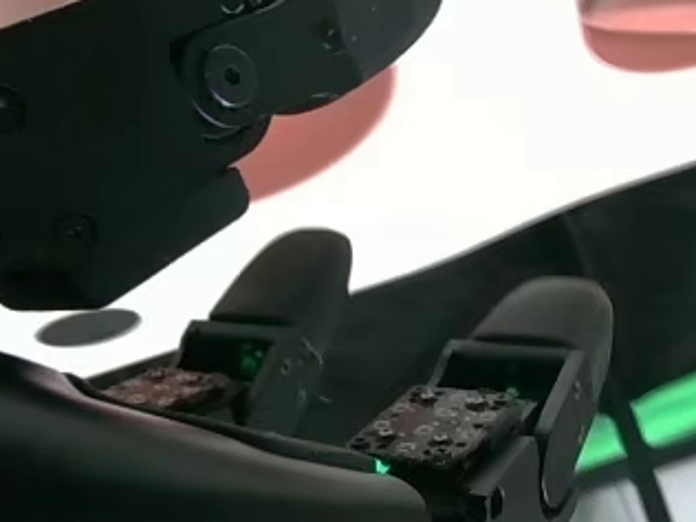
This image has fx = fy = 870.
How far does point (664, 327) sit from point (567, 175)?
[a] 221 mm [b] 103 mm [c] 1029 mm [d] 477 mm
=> [d]
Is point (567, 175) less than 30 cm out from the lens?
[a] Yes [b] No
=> [b]
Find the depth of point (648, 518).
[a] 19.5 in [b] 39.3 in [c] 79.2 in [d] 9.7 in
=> [b]
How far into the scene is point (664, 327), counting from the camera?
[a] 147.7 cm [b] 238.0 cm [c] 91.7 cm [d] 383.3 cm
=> [c]
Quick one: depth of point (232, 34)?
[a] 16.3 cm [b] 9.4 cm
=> [b]
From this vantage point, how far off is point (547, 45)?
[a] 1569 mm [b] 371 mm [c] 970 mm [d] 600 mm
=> [b]
